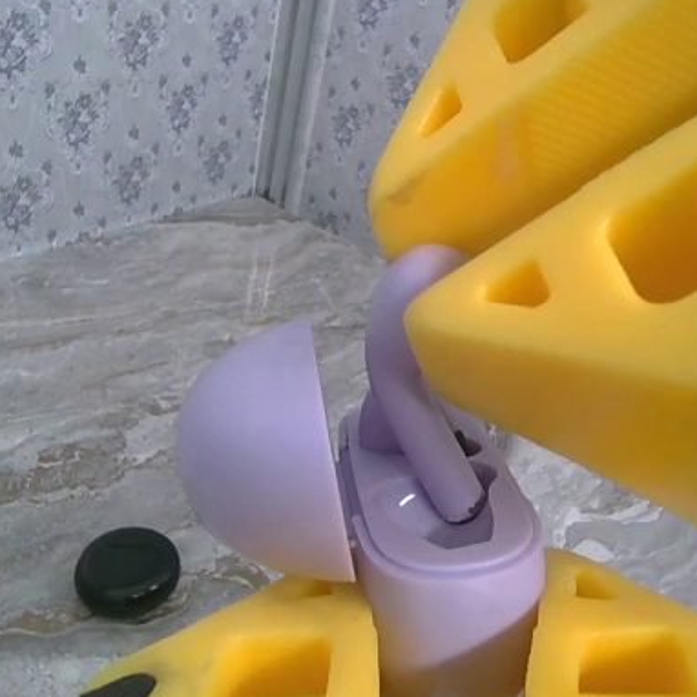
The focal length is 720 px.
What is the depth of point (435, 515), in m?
0.083
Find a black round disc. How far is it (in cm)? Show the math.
Position in the image: (128, 570)
Opposite edges: (75, 572), (179, 572)
Apparent size = 179 - 75 = 104 px
Actual size ~ 4.8 cm
Depth = focal length * actual size / apparent size = 720 * 4.8 / 104 = 33.2 cm
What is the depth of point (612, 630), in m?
0.071
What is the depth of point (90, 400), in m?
0.469
